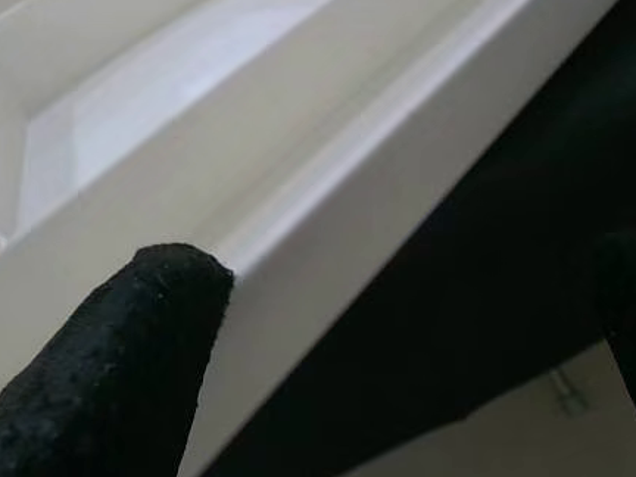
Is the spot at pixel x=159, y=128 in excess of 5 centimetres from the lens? yes
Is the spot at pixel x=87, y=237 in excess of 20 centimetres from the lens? no
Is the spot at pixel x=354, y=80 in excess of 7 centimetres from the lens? yes
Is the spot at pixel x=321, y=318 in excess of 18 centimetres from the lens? no
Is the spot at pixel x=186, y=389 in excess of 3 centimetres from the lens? yes
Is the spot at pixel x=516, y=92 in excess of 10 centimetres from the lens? yes
